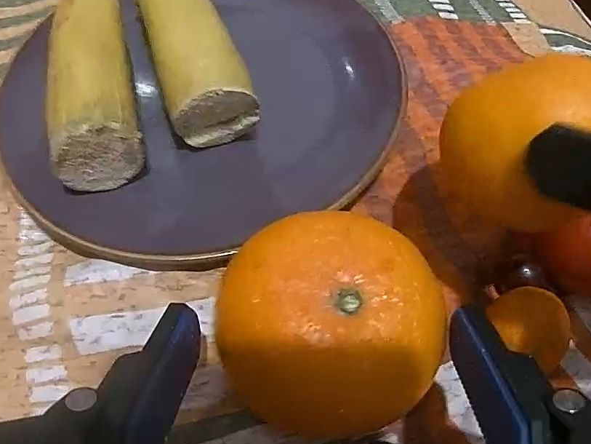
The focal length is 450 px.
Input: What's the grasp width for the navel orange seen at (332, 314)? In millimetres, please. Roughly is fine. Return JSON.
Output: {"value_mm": 61}
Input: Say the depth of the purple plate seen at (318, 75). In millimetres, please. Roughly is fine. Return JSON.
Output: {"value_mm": 210}
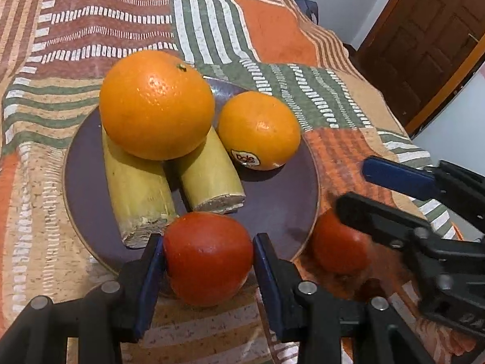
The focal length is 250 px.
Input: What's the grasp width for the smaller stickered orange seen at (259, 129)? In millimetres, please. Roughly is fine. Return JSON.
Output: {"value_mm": 61}
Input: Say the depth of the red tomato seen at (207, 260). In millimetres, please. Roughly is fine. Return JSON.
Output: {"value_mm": 97}
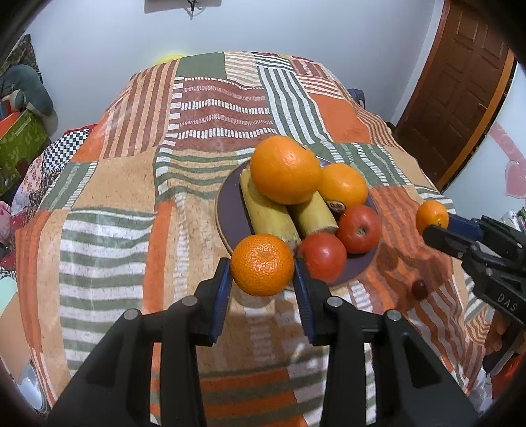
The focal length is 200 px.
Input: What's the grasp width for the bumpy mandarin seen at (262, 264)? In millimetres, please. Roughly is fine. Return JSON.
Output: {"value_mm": 35}
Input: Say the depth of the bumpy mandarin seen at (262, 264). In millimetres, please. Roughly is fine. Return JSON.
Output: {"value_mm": 101}
